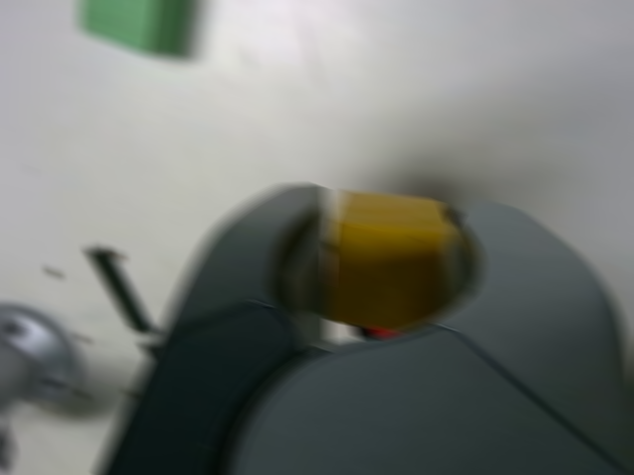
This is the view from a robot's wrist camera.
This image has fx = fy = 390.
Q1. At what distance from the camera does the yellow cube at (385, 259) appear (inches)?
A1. 4.4 inches

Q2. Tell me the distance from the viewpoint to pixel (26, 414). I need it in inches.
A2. 15.7 inches

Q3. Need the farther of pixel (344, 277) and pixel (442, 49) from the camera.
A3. pixel (442, 49)

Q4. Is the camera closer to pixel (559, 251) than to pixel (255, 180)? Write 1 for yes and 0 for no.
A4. 1

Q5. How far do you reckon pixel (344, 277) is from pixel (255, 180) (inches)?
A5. 6.4 inches

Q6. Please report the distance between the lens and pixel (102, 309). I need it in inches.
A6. 13.0 inches

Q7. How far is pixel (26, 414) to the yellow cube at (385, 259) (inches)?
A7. 18.2 inches

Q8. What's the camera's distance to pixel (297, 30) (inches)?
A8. 8.7 inches

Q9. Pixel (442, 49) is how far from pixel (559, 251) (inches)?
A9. 6.8 inches

